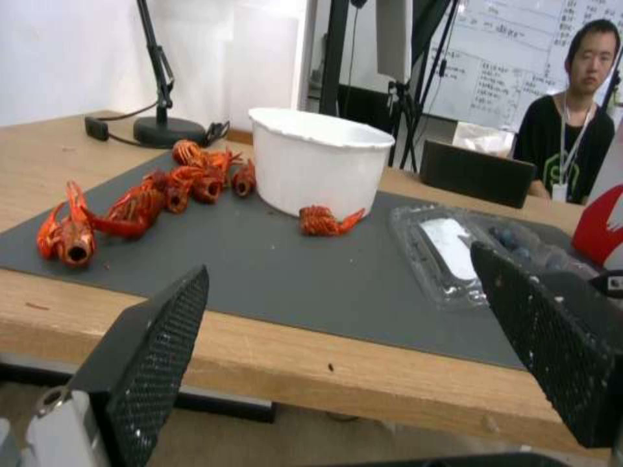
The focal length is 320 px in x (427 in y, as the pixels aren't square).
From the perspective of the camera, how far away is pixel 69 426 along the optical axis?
62 mm

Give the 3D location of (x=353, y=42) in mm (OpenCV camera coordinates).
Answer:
(332, -1077, 2324)

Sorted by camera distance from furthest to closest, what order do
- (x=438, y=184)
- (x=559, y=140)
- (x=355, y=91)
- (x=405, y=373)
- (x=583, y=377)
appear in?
(x=355, y=91) > (x=559, y=140) > (x=438, y=184) > (x=405, y=373) > (x=583, y=377)

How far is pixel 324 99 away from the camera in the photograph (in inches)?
36.41

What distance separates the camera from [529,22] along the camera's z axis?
2219mm

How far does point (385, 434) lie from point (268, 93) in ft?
3.222

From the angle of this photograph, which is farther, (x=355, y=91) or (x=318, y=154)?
(x=355, y=91)

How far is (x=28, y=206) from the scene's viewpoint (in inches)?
13.94

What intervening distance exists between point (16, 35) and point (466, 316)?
1061 mm

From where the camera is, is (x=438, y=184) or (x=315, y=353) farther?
(x=438, y=184)

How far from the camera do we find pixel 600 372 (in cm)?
6.5

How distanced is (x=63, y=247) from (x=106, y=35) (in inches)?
27.50

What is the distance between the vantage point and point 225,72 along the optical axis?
78.6 centimetres

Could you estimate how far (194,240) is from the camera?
0.345 metres

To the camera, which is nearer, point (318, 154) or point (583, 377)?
point (583, 377)

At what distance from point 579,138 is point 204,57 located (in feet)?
6.295

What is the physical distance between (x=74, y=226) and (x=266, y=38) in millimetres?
563

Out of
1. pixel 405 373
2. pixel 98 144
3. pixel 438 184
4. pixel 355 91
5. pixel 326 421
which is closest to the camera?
pixel 405 373

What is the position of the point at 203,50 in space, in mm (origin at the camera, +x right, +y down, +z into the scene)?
(-258, -343, 774)

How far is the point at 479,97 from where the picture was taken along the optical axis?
2.397m

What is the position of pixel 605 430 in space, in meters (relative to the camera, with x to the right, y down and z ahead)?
(0.064, 0.031, 0.068)

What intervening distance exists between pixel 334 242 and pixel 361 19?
7.567 ft

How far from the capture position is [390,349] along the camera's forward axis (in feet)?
0.818
